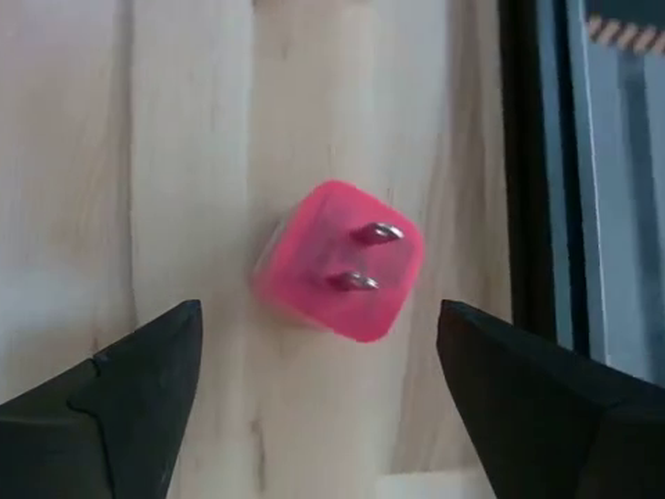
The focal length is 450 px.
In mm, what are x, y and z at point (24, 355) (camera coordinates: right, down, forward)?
(-87, 30, 118)

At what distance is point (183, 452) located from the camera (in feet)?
0.42

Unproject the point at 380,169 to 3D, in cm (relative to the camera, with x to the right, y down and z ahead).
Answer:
(1.6, -2.8, 15.9)

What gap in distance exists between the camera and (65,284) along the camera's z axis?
124 millimetres

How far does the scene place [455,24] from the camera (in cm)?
17.5

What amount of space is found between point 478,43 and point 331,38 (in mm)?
59

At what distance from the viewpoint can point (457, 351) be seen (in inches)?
3.93

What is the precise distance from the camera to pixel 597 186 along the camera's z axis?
0.573ft

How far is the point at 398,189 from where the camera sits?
160 millimetres

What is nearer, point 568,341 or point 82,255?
point 82,255

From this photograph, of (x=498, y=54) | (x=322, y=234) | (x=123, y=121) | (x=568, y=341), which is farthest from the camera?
(x=498, y=54)

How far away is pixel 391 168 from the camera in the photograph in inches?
6.32

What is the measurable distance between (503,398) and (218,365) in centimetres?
8.3

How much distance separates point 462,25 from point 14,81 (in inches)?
6.16

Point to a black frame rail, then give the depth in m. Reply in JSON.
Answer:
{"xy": [532, 165], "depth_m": 0.165}

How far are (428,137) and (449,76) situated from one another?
2.6 centimetres

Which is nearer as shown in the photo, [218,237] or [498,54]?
[218,237]

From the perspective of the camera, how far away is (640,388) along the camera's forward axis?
70 millimetres

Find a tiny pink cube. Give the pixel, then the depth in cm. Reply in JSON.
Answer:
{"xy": [334, 264], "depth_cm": 10.9}
